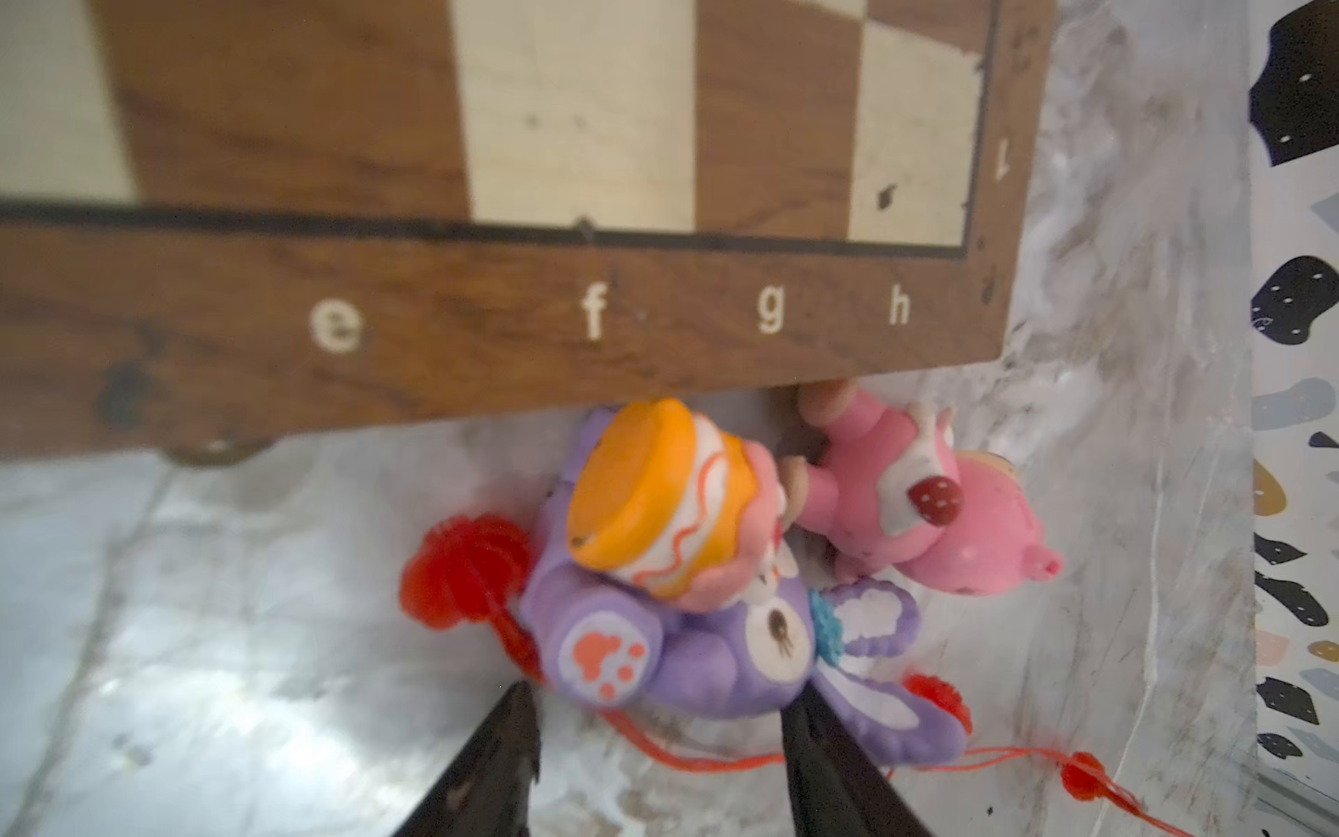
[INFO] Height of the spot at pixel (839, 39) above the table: 27 millimeters.
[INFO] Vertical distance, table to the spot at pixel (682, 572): 33 millimeters.
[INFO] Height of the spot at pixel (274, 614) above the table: 0 millimeters.
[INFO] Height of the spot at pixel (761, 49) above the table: 27 millimeters.
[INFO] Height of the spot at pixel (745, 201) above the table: 27 millimeters.
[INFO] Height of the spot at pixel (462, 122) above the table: 26 millimeters.
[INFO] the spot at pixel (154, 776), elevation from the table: 0 millimeters.
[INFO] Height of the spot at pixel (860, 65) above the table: 27 millimeters.
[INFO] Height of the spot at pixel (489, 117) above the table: 26 millimeters.
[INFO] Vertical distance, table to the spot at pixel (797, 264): 28 millimeters.
